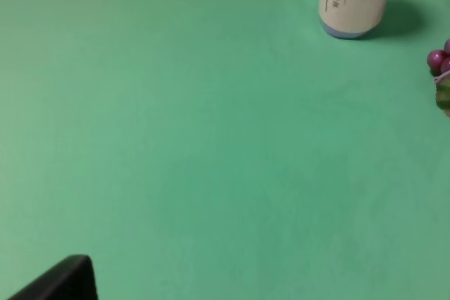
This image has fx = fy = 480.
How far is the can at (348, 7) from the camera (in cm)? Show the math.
Physical size ~ 5.9 cm
Opposite edges: (319, 7), (384, 7)
Size in pixels = 384 - 319 = 65 px
Distance from the camera = focal length * physical size / size in pixels = 480 * 5.9 / 65 = 43.6 cm
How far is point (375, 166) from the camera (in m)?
0.386
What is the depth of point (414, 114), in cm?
41.1
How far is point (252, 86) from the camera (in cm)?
43.2
